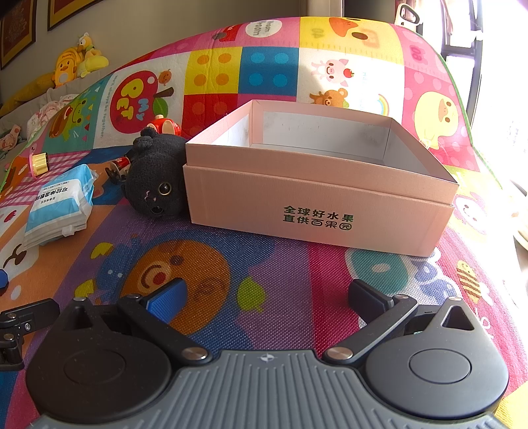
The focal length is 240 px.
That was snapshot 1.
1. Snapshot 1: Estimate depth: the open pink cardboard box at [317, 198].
0.159 metres
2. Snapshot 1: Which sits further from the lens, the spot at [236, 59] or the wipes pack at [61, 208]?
the spot at [236, 59]
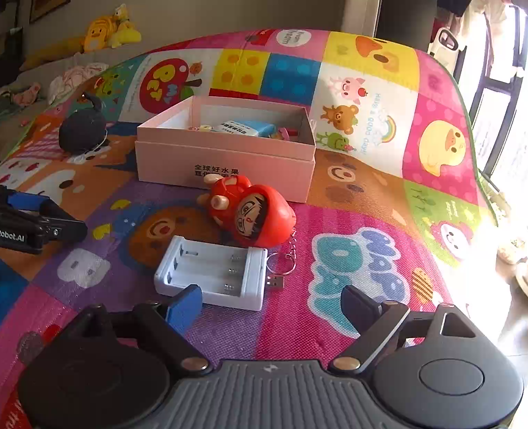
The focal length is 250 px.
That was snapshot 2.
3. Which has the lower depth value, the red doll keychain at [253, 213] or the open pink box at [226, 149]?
the red doll keychain
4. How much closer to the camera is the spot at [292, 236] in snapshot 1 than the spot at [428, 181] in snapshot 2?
0.249 metres
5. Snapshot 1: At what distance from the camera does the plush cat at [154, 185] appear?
0.173 metres
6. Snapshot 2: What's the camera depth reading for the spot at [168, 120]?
0.332 metres
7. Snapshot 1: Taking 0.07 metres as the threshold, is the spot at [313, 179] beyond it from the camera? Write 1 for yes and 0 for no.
1
